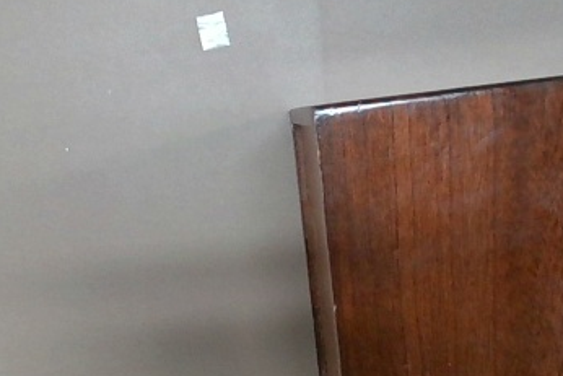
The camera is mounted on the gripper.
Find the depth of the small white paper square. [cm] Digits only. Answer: 53.9
